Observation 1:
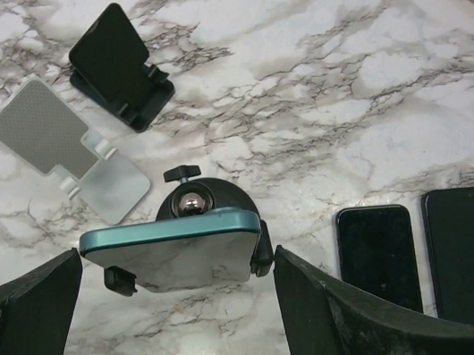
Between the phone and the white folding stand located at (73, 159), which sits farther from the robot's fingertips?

the white folding stand

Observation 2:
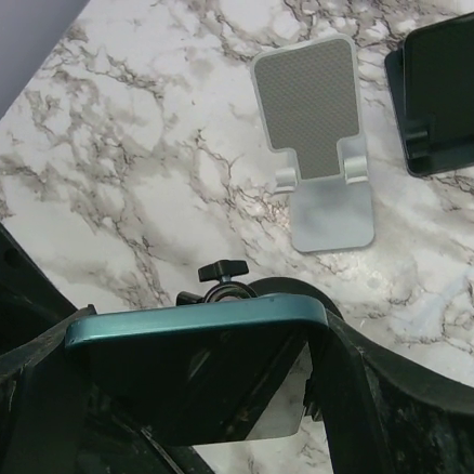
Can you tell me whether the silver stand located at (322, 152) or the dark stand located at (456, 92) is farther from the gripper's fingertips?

the dark stand

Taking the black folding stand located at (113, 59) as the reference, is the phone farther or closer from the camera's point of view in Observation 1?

closer

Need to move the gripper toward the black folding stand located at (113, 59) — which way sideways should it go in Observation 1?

left

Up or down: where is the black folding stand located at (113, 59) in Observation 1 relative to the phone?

up

